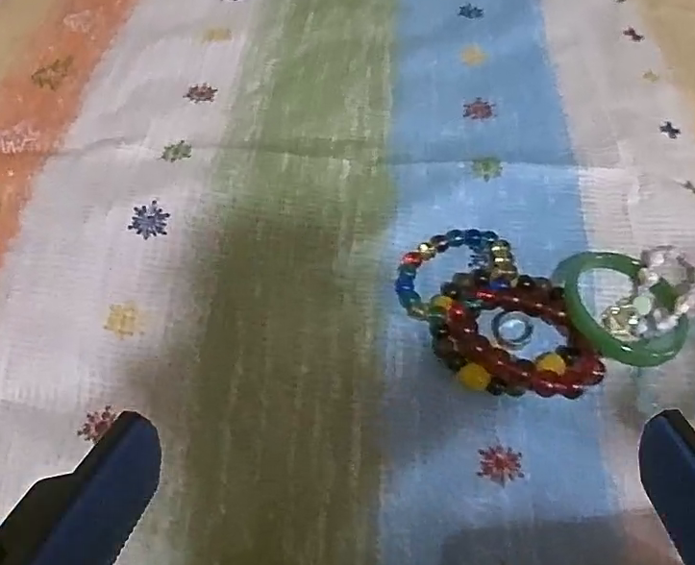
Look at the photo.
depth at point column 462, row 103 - 37.3 cm.
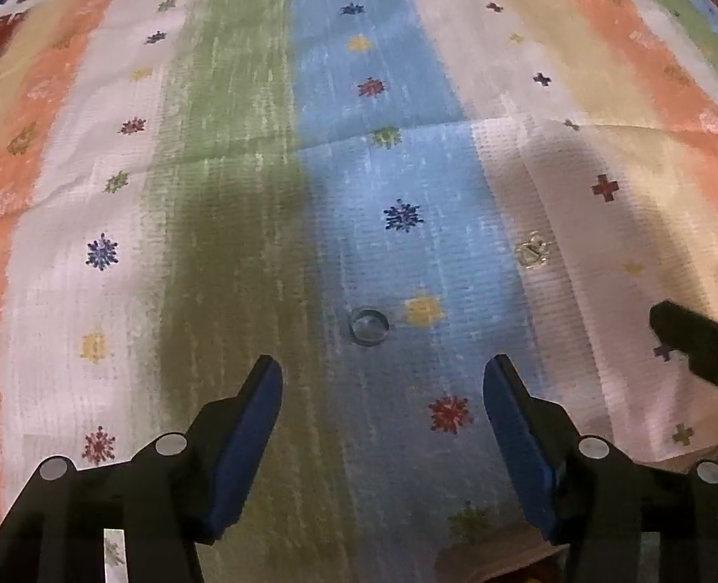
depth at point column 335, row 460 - 19.0 cm.
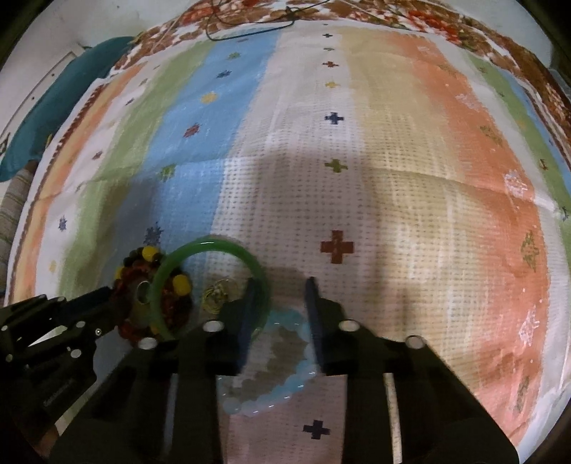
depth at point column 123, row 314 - 11.5 cm.
